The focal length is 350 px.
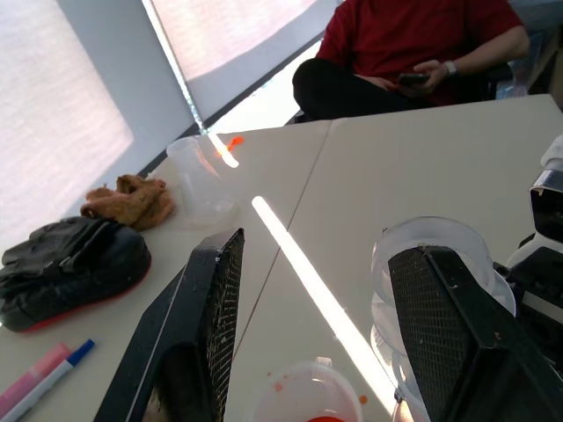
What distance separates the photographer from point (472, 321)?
6.3 cm

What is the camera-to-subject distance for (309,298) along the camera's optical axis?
0.398 m

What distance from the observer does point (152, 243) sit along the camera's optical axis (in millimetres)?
572

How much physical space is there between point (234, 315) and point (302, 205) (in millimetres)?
462

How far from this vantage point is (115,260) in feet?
1.569

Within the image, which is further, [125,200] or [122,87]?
[122,87]

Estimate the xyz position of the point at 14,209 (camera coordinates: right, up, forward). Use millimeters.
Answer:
(-550, 6, 712)

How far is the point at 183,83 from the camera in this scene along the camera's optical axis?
1125 mm

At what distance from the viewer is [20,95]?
0.722 metres

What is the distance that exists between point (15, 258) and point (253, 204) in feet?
1.199

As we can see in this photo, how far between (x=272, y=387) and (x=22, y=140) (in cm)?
77.2

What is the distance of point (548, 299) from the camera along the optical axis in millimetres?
152

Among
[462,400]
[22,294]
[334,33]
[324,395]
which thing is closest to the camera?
[462,400]

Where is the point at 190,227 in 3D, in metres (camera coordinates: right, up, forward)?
(-0.149, -0.024, 0.576)

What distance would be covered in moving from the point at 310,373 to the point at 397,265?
17.9cm

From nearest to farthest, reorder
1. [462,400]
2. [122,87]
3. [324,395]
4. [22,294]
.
[462,400] → [324,395] → [22,294] → [122,87]

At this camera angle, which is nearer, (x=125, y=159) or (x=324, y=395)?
(x=324, y=395)

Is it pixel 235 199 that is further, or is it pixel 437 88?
pixel 437 88

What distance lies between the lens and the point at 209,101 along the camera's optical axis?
123.8cm

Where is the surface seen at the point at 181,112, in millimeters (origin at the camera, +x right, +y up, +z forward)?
(-324, 328, 1137)

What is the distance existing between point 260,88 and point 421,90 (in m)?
0.723

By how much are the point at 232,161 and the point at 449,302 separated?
2.253ft

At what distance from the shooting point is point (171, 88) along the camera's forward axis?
1095mm
